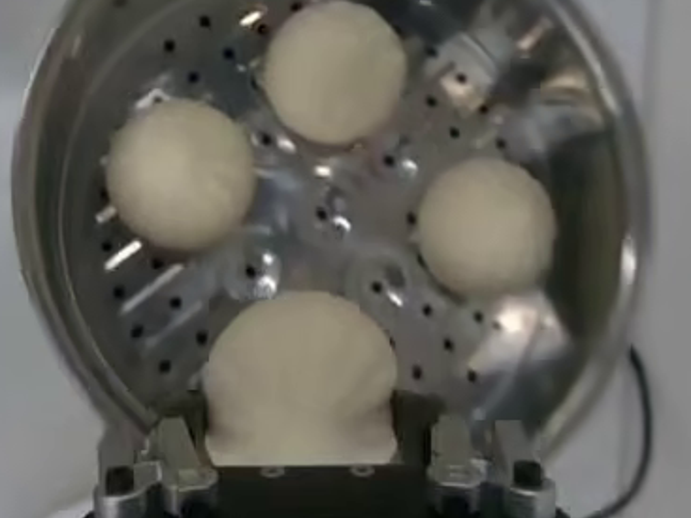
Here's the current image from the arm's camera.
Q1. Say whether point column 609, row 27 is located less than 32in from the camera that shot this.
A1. Yep

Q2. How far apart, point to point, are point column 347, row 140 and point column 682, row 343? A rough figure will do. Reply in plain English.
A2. 15in

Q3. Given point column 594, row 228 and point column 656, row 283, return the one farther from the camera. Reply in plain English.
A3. Probably point column 656, row 283.

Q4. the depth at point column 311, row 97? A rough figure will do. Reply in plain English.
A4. Approximately 12in.

